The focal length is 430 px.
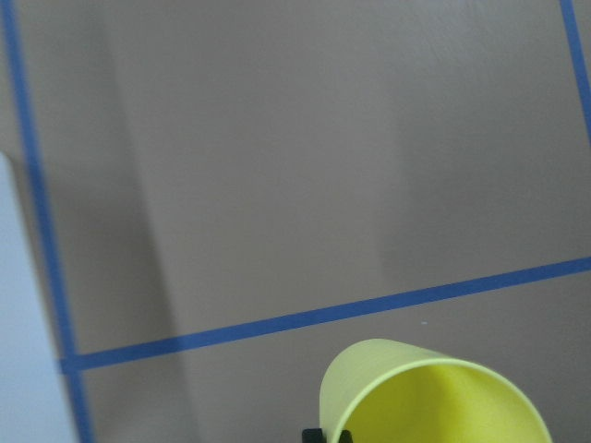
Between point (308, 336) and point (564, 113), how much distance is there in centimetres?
25.2

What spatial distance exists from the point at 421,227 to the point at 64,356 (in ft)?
0.84

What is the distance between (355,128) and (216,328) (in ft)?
0.55

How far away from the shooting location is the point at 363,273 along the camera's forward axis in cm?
30.1

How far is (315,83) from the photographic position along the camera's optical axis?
0.30 metres

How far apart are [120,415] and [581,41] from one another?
1.404 feet

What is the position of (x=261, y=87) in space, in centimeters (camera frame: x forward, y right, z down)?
(30.0, -2.4, -9.6)

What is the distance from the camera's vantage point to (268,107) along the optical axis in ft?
0.98

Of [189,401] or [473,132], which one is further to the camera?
[473,132]

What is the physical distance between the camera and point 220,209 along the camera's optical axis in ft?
0.96

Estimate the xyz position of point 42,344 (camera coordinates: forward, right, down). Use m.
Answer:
(0.277, -0.164, 0.078)

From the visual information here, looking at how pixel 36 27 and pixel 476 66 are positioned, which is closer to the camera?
pixel 36 27

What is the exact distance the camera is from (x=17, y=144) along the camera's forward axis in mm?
283

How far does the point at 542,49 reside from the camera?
0.32 m

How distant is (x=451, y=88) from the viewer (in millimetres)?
314

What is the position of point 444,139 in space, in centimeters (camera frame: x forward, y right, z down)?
(31.1, 10.8, -6.1)

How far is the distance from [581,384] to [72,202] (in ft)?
1.25

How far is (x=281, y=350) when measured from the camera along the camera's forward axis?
293 mm

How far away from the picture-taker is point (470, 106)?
314 mm

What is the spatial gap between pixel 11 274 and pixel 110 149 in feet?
0.34

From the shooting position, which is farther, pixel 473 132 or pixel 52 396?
pixel 473 132
